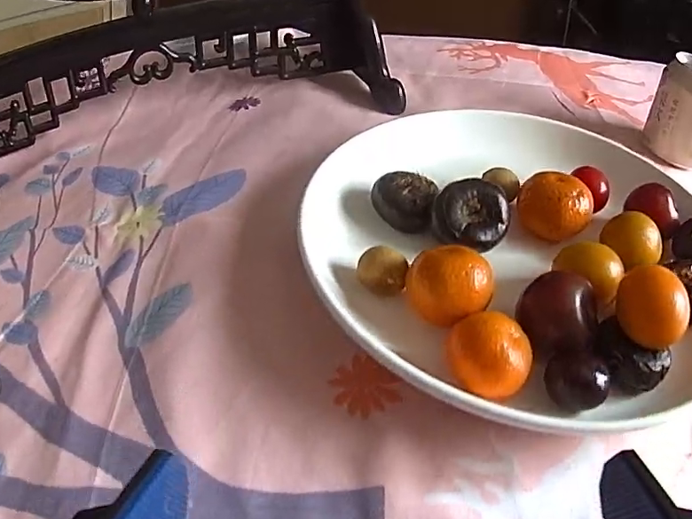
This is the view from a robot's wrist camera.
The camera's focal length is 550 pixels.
Reading the photo as a north-up map, which of the dark wrinkled fruit seen at (x=403, y=197) or the dark cherry seen at (x=576, y=377) would you reach first when walking in from its southern edge? The dark cherry
To close the gap between the dark cherry seen at (x=576, y=377) and the dark wrinkled fruit seen at (x=403, y=197) by moving only the dark wrinkled fruit seen at (x=403, y=197), which way should the arm slide it in the image, left or right? Right
Turn the picture a quarter turn clockwise: would the dark wrinkled fruit seen at (x=403, y=197) be above or below the dark cherry seen at (x=576, y=377)? Above
Sweeping your gaze up the frame from its lower edge, which would you notice first, the dark wrinkled fruit seen at (x=403, y=197) or the dark cherry seen at (x=576, y=377)? The dark cherry
